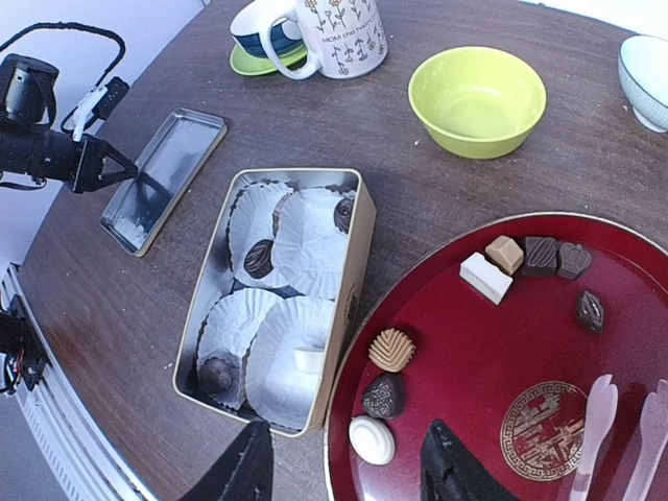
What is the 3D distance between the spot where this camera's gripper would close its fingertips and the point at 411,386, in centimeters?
15.0

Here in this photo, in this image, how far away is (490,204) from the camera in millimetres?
266

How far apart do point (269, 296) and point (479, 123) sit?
23.5 cm

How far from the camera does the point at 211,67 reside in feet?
1.569

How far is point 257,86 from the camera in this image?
1.363ft

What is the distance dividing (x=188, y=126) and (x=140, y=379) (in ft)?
1.053

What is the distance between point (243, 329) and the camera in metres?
0.279

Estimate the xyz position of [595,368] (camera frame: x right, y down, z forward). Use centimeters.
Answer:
(17.8, 8.4, 19.1)

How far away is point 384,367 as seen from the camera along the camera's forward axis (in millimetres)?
226

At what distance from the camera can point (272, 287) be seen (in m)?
0.289

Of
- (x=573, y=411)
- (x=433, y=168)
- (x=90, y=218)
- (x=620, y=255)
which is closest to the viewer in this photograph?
(x=573, y=411)

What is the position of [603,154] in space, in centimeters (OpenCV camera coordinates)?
(23.5, -8.3, 24.7)

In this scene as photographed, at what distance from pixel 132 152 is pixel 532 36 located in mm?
564

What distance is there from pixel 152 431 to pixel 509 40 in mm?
561

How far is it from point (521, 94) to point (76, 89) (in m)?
0.732

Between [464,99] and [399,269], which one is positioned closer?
[399,269]

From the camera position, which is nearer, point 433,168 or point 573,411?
point 573,411

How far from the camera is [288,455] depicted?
237mm

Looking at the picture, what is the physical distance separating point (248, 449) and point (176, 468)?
0.266 meters

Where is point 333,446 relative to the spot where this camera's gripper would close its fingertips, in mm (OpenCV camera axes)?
(-5, 77, 119)

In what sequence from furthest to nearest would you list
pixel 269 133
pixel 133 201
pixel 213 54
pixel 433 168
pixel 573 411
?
1. pixel 213 54
2. pixel 133 201
3. pixel 269 133
4. pixel 433 168
5. pixel 573 411

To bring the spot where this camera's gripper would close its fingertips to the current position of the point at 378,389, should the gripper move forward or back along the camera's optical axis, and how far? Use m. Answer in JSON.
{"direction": "forward", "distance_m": 0.128}

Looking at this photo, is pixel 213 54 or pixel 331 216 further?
pixel 213 54

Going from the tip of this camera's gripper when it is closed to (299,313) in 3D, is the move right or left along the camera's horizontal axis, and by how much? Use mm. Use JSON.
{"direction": "left", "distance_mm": 33}

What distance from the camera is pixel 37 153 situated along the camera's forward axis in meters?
0.269

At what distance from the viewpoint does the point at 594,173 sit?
0.803 feet

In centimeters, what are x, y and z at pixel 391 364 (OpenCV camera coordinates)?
(3.5, 7.6, 22.3)
